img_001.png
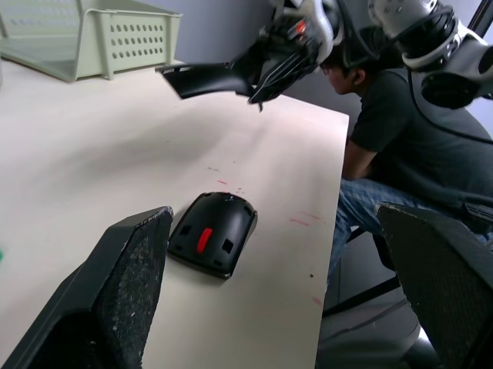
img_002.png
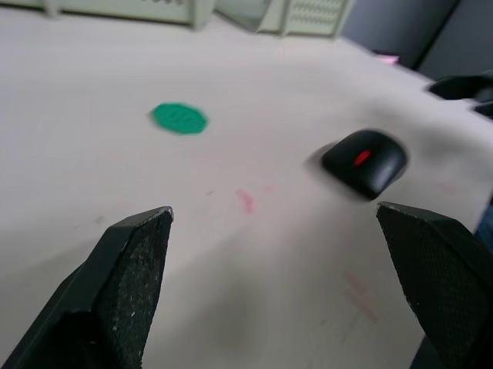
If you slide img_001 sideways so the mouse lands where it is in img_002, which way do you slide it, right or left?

right

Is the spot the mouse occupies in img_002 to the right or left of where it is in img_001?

right

